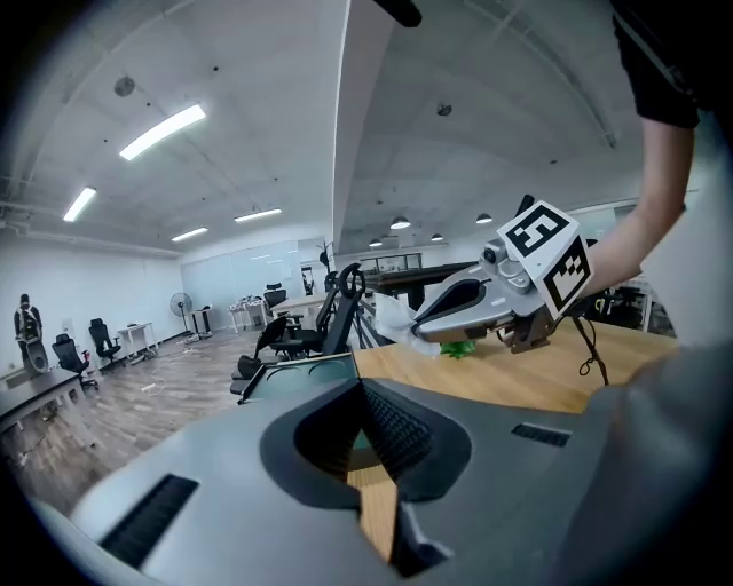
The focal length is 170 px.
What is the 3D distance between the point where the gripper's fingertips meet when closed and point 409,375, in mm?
380

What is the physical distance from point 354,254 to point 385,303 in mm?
6839

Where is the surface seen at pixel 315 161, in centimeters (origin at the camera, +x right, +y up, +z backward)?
(-114.9, 309.4, -336.9)

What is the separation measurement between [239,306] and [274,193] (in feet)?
11.04

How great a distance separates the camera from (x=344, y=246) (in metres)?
6.72

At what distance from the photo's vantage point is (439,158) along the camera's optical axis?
137.75 inches

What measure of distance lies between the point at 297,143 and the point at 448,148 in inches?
132.60

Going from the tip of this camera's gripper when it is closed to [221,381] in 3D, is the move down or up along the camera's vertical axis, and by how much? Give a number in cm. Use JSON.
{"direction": "down", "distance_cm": 114.2}

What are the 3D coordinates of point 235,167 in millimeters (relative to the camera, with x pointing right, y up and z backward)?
(-2852, 2792, -2748)

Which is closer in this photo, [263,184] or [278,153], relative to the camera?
[278,153]

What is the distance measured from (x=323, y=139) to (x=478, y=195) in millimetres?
5583

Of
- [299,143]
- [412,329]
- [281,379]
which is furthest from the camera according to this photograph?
[299,143]

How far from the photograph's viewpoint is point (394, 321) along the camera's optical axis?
0.651ft

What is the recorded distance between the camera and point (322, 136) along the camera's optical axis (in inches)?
103.22

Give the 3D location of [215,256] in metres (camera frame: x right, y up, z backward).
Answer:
(-4.895, 1.216, -4.566)

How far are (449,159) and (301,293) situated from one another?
5.72 m

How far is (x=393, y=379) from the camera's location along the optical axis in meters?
0.43

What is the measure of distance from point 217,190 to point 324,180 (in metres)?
2.91

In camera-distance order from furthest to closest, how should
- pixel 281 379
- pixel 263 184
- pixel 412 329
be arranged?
pixel 263 184 > pixel 281 379 > pixel 412 329

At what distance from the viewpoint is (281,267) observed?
16.757 feet

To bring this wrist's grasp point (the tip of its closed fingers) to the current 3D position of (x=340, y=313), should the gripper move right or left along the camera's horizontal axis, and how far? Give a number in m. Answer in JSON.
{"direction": "left", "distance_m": 0.130}

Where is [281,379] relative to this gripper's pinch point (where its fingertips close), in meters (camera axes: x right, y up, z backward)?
(-0.204, -0.148, -0.247)

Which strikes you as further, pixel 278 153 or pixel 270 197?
pixel 270 197

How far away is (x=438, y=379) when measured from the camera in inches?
15.37

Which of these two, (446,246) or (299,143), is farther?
(446,246)

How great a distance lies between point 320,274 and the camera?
5.60 m

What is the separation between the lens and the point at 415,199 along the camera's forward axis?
5513 millimetres
